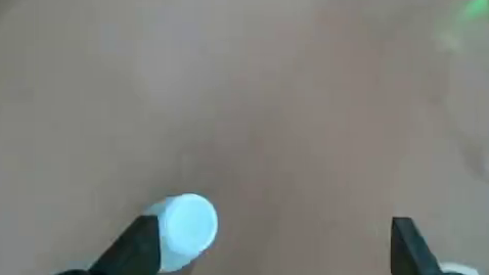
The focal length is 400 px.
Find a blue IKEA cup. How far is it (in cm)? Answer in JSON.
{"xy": [178, 230], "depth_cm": 37.2}
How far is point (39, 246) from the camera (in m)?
0.382
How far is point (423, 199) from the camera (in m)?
0.664
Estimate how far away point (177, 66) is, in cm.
53.9
